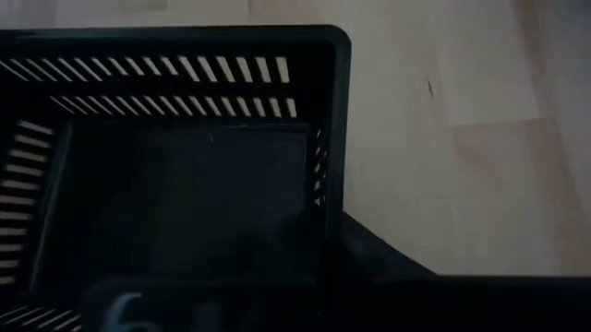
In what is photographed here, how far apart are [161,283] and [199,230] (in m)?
0.026

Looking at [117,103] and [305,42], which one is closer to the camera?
[305,42]

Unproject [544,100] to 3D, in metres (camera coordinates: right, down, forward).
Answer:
(0.108, -0.030, 0.129)

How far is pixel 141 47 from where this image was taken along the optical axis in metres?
0.098

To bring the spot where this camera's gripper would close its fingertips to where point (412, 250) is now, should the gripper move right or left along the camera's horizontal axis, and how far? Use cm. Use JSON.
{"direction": "right", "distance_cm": 3.6}

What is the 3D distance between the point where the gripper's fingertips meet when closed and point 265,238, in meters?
0.032

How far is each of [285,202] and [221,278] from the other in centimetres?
4.2

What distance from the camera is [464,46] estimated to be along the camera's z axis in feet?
0.451

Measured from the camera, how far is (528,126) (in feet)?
0.416

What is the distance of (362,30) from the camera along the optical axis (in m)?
0.143

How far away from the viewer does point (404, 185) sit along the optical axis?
0.125m

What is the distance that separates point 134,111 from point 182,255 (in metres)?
0.071

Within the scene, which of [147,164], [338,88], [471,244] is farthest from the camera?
[147,164]

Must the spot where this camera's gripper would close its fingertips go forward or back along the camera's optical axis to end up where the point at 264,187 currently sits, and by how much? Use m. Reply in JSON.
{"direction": "forward", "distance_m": 0.024}

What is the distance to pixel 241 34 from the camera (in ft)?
0.300

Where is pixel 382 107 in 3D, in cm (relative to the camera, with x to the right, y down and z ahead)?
(3.8, -2.7, 13.3)

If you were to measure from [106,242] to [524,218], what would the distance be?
0.589ft

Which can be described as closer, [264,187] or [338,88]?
[338,88]

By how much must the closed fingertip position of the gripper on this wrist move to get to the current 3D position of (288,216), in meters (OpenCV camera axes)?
(-0.014, 0.002, 0.020)

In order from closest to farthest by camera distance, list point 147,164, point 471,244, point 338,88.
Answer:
1. point 338,88
2. point 471,244
3. point 147,164

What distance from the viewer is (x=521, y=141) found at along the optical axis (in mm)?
125

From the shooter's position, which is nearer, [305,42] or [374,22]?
[305,42]

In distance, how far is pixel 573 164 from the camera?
0.400 ft

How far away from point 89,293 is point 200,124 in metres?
0.090

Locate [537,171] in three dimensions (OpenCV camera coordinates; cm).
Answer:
(9.9, 0.1, 12.2)

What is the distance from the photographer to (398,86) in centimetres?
13.5
